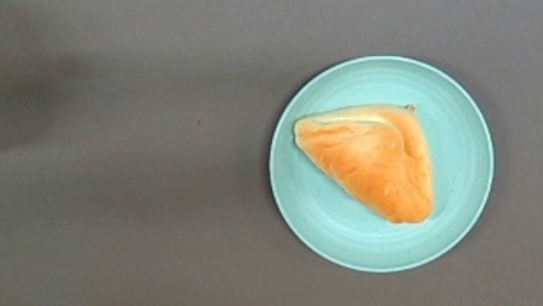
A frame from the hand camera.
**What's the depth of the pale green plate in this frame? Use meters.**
I'd say 0.622 metres.

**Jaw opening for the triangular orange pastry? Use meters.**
0.102 metres wide.

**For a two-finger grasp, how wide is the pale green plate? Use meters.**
Around 0.200 metres across.

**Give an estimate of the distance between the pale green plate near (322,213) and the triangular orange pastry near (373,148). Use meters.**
About 0.086 metres.

